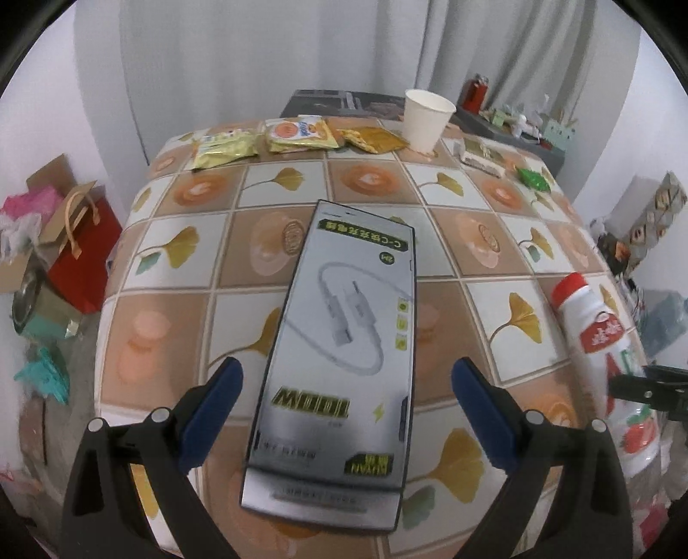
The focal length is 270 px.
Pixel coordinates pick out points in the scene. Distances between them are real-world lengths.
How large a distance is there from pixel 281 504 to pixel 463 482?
0.109 metres

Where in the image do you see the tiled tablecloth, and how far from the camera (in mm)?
(181, 310), 173 mm

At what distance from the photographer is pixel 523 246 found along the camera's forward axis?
0.823 feet

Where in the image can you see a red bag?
(84, 253)

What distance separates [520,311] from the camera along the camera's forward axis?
19.8 centimetres

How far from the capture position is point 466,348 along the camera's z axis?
0.176m

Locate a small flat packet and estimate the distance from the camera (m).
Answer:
(479, 156), 0.328 m

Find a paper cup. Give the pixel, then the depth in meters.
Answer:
(425, 120), 0.295 meters

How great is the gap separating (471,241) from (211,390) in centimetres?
25.1

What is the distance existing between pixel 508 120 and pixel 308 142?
39.44 inches

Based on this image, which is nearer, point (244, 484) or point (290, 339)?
point (244, 484)

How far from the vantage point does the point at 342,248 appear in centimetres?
17.9

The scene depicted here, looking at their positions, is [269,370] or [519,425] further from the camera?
[269,370]

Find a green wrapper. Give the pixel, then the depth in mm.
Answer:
[532, 179], 337 mm

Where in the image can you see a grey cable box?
[344, 343]

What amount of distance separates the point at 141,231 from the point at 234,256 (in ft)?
0.430

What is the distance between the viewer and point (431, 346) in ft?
0.574

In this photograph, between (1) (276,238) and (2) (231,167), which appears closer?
(1) (276,238)

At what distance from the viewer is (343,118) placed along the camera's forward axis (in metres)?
0.392

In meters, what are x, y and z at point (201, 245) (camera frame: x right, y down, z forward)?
(-0.128, -0.039, 0.211)

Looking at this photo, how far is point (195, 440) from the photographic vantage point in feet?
0.209

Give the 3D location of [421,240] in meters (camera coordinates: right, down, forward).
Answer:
(0.071, -0.045, 0.235)

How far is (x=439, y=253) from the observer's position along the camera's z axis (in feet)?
0.746
